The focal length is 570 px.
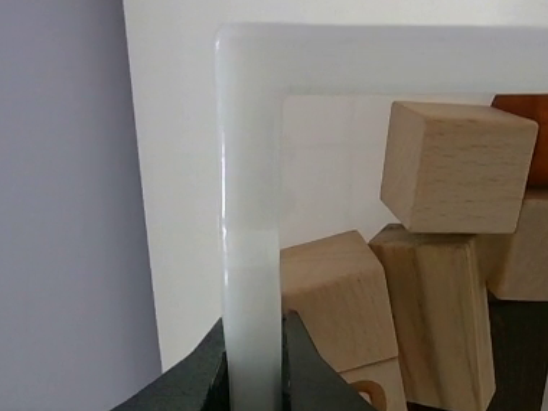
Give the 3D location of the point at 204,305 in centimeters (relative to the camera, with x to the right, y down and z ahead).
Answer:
(-5.6, 8.0, 45.1)

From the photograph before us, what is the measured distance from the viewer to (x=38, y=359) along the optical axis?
0.516m

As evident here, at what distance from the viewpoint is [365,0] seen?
28.8 centimetres

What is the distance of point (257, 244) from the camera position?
0.097 meters

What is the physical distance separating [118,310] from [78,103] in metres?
0.212

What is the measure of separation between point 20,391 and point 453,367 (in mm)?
461

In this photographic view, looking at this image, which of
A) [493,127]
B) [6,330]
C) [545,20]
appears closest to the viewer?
[493,127]

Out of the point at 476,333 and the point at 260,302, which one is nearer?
the point at 260,302

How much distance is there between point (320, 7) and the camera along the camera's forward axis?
0.318 meters

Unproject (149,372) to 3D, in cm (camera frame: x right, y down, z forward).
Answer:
(-12.6, 17.0, 56.2)

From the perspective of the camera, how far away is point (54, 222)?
0.545 metres

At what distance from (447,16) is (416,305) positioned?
0.140m

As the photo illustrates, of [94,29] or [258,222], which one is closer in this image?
[258,222]

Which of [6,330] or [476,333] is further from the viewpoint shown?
[6,330]

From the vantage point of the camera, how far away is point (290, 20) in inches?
13.45

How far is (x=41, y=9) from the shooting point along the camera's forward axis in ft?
1.886

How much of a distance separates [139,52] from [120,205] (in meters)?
0.151

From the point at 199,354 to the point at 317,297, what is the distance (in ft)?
0.180

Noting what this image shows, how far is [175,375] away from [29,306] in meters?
0.479

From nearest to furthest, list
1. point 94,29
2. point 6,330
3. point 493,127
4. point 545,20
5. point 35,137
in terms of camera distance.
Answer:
point 493,127, point 545,20, point 6,330, point 35,137, point 94,29

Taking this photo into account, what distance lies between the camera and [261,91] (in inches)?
3.63

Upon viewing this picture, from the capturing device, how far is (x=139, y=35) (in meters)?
0.542

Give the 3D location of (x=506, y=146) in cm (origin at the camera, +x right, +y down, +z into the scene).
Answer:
(6.1, -1.5, 14.8)
